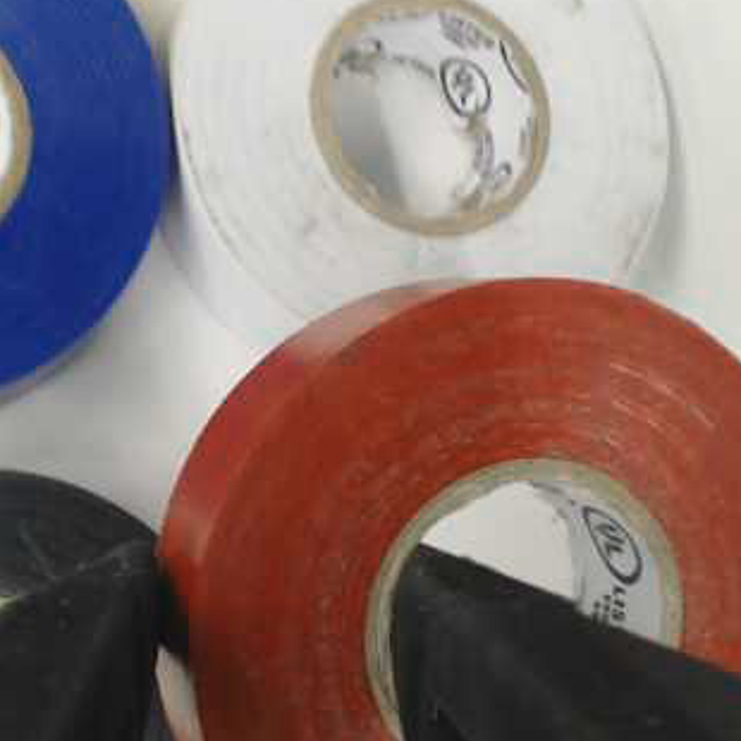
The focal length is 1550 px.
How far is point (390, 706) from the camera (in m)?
0.14
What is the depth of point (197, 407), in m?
0.23
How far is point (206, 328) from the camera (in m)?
0.23
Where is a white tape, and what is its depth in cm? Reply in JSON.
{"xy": [397, 113], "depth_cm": 23.2}
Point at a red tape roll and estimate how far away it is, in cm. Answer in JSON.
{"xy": [414, 400], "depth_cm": 13.7}
